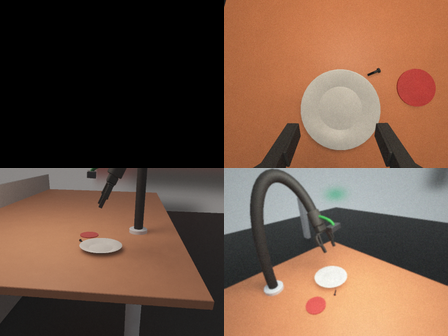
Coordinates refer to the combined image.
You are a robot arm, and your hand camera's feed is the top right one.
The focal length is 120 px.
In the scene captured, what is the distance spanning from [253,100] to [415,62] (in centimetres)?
39.3

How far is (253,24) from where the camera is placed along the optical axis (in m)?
0.292

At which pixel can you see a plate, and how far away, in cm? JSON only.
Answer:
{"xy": [340, 109], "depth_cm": 27.0}

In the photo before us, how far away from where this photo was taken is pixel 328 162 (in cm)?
26.6

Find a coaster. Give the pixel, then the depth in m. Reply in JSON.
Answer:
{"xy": [416, 87], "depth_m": 0.271}

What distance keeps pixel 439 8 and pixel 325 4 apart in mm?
280

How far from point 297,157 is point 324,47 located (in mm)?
262

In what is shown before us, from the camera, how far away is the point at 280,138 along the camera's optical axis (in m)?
0.080

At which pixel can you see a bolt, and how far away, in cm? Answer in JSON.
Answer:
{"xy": [375, 72], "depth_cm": 27.0}

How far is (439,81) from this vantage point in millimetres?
275

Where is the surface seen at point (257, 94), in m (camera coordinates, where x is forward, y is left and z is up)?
(0.279, 0.186, -0.024)

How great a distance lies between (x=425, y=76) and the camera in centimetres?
27.2

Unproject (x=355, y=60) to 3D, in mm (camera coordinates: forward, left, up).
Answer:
(282, -47, 57)

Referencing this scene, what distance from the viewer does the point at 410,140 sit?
0.875 ft

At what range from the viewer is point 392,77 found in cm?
27.7

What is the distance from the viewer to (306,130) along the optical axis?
0.271 meters
